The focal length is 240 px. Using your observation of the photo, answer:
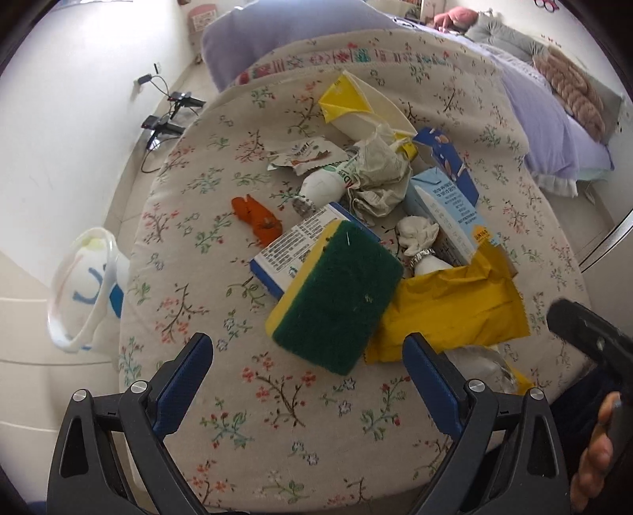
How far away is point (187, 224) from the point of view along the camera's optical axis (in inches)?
9.43

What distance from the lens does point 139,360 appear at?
17.3cm

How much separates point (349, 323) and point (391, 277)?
0.045m

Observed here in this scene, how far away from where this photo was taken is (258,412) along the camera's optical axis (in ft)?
0.520

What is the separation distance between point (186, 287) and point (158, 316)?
4.0 cm

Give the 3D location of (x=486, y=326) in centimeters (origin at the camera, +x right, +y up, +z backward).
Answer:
(11.9, -4.0, -12.9)

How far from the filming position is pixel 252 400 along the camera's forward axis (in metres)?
0.163

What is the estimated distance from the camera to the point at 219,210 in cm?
24.7

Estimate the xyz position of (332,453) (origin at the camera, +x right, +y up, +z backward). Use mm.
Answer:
(17, -139, -142)

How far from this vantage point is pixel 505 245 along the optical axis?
22.0cm

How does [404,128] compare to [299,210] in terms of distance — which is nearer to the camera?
[299,210]

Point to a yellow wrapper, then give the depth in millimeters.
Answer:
[455,313], 147 millimeters

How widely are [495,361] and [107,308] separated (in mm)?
394

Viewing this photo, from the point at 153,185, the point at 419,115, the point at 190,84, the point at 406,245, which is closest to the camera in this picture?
the point at 406,245

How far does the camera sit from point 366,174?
0.208 metres

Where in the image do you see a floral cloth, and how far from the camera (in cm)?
[277, 420], 15.6 cm

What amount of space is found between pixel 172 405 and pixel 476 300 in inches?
7.26

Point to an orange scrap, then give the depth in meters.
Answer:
(257,218), 0.223 meters

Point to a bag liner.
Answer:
(87,285)

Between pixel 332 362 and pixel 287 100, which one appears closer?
pixel 332 362

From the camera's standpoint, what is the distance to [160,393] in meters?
0.063
